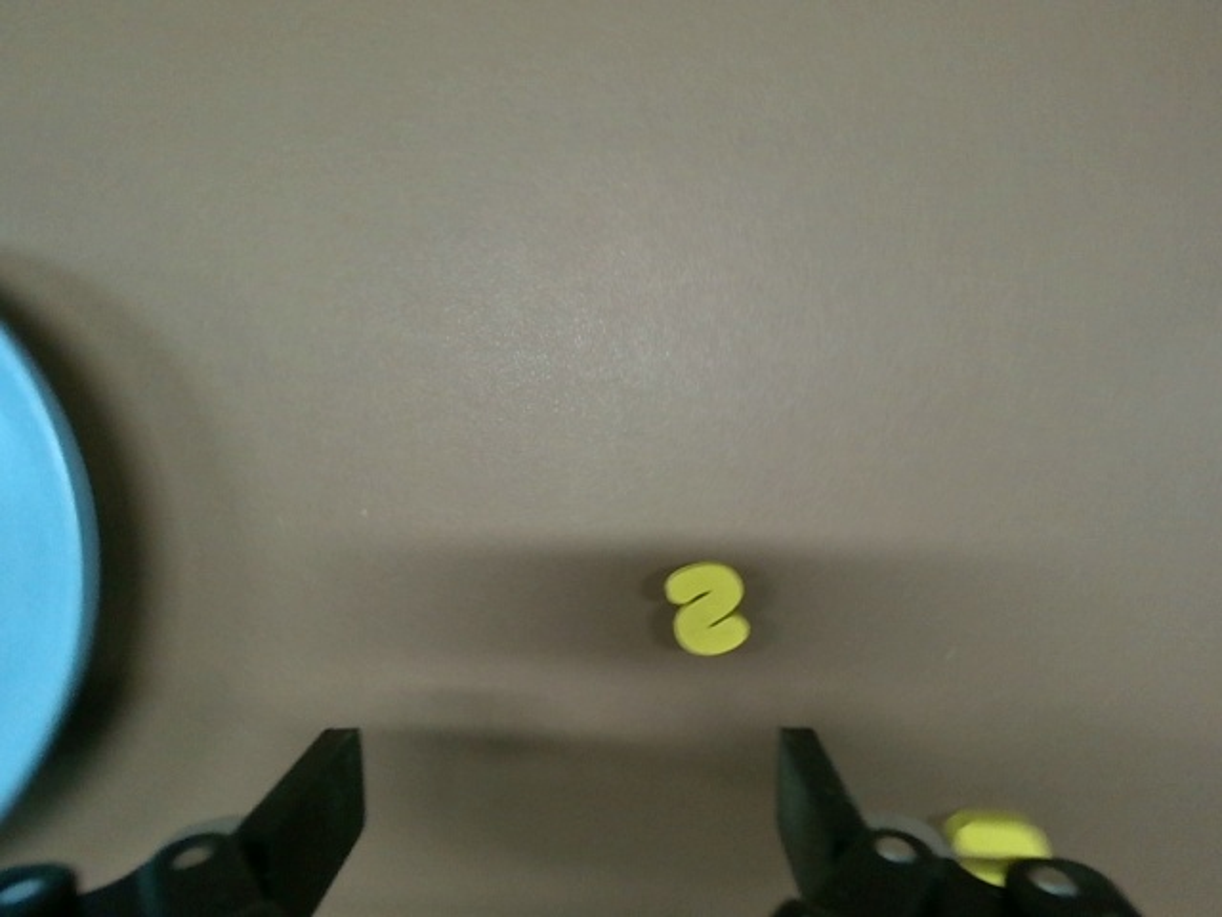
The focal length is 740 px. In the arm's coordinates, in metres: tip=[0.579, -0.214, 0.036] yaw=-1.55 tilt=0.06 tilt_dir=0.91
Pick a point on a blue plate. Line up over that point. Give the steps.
Blue plate: at (48, 524)
Where the gripper would land: (588, 678)
Offset right in the image ≈ -0.145 m
Offset up in the image ≈ 0.048 m
Image right, in the arm's axes = (cos(yaw), sin(yaw)) = (cos(-1.55), sin(-1.55)) = (0.021, -1.000)
Image up, in the arm's axes = (-sin(yaw), cos(yaw)) = (1.000, 0.021)
Move = offset right × image right + offset up × image up = -0.145 × (0.021, -1.000) + 0.048 × (1.000, 0.021) = (0.045, 0.146) m
Target = tip + move = (0.579, -0.214) + (0.045, 0.146) = (0.624, -0.068) m
Length of the move = √(0.045² + 0.146²) = 0.153 m
Already lined up (within 0.02 m)? 0.153 ≥ 0.02, so no
